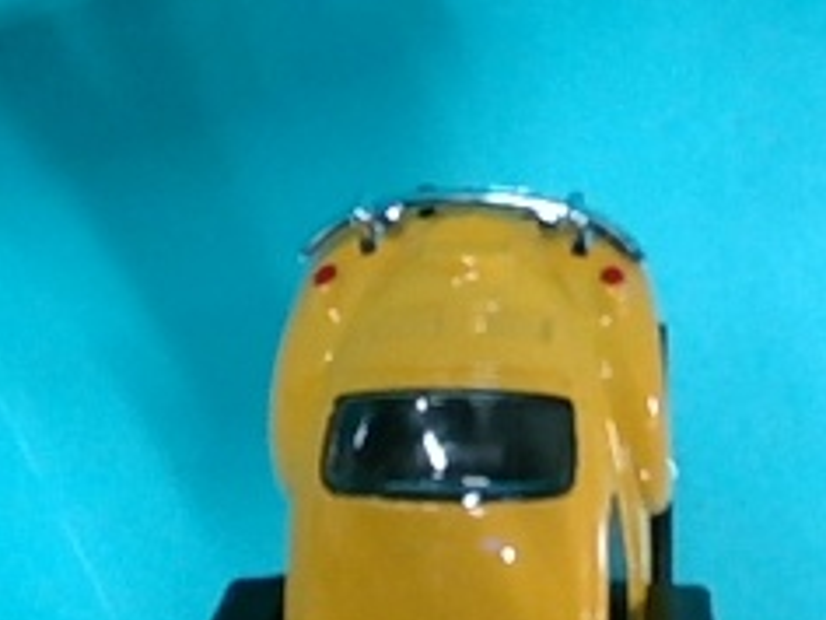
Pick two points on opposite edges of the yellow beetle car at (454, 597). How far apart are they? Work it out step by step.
Actual size ≈ 3.9 cm
Opposite edges: (288, 597), (645, 597)
Size in pixels = 645 − 288 = 357 px
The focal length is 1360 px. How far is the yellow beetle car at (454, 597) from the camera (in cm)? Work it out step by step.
Depth = focal length × actual size ÷ size in pixels = 1360 × 3.9 ÷ 357 = 14.9 cm
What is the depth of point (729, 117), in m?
0.22
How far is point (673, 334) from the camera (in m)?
0.23
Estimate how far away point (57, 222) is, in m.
0.23
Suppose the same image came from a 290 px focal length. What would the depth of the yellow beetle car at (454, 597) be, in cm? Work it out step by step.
Depth = focal length × actual size ÷ size in pixels = 290 × 3.9 ÷ 357 = 3.2 cm
